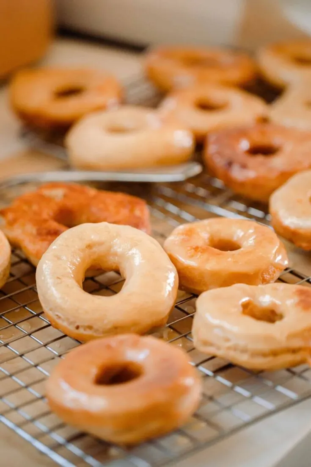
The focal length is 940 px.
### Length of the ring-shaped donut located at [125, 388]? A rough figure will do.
Approx. 83 millimeters

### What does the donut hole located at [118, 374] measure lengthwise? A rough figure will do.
Approx. 27 millimeters

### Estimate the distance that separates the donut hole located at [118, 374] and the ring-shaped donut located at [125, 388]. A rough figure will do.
Approx. 40 millimeters

